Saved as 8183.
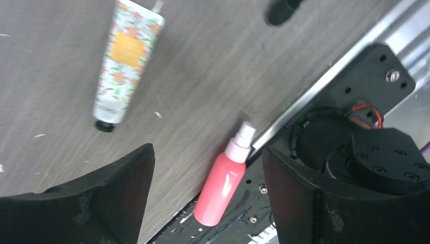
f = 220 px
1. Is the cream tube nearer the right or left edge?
left
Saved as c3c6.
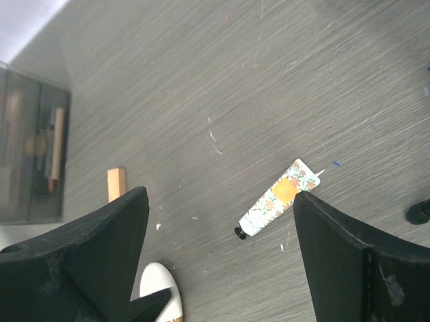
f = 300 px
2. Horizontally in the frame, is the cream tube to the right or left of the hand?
right
